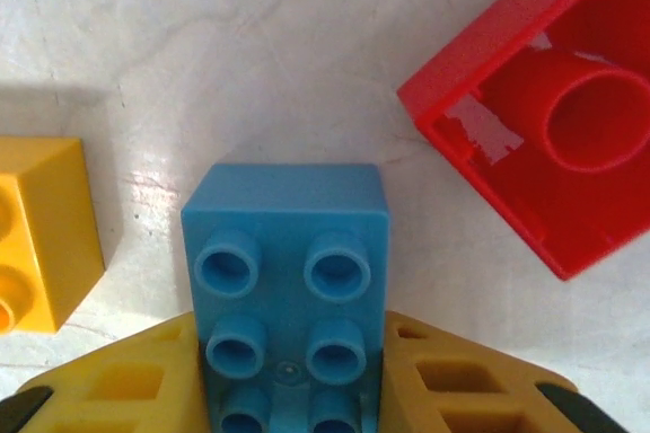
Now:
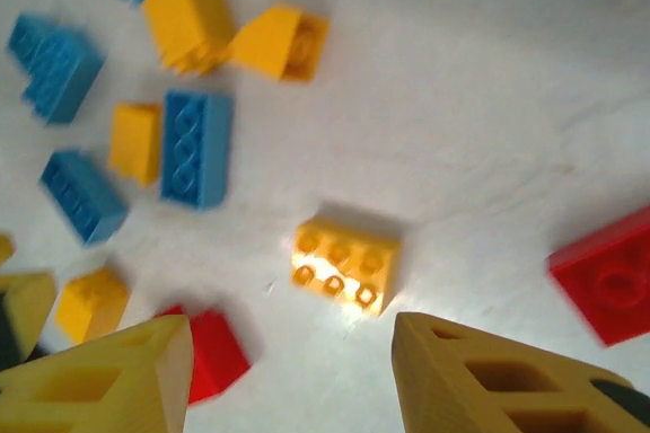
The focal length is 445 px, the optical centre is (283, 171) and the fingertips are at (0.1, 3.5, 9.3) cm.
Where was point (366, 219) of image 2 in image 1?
out of view
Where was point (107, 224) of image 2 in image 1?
out of view
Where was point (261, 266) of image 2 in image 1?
out of view
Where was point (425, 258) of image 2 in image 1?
[146, 159]
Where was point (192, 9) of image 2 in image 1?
out of view
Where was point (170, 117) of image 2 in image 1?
out of view
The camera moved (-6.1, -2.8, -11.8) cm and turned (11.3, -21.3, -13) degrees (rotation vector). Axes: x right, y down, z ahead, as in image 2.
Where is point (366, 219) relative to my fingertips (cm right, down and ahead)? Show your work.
Match in image 1: out of view, so can't triangulate
Depth by eye ≈ 21.9 cm
Right of the camera = (x - centre x) * depth / focal length = (366 - 283) * 21.9 / 445 = 4.1 cm
Down from the camera = (y - centre y) * depth / focal length = (219 - 171) * 21.9 / 445 = 2.4 cm
From the fingertips = (right, down, depth) - fingertips = (4.1, 2.4, 21.9) - (0.1, 3.5, 9.3) = (4.0, -1.1, 12.6) cm
If I closed now, would that point be between the fingertips? no
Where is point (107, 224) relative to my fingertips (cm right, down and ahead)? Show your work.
Match in image 1: out of view, so can't triangulate
Depth by eye ≈ 29.6 cm
Right of the camera = (x - centre x) * depth / focal length = (107 - 283) * 29.6 / 445 = -11.7 cm
Down from the camera = (y - centre y) * depth / focal length = (224 - 171) * 29.6 / 445 = 3.5 cm
From the fingertips = (right, down, depth) - fingertips = (-11.7, 3.5, 29.6) - (0.1, 3.5, 9.3) = (-11.8, 0.0, 20.3) cm
If I closed now, would that point be between the fingertips? no
